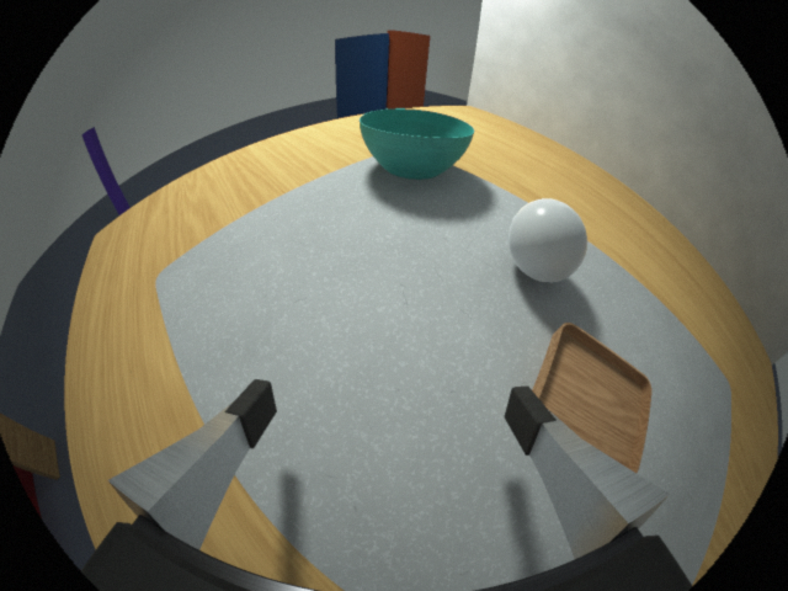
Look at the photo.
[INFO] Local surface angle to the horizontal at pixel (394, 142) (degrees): 82
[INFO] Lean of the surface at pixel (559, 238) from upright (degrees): 40
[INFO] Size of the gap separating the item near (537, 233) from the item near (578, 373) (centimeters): 3.3
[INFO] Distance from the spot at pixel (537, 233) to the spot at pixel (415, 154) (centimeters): 14.7
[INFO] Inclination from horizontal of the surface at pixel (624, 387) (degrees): 0
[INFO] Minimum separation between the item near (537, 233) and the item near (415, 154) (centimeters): 10.1
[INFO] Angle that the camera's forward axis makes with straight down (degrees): 37
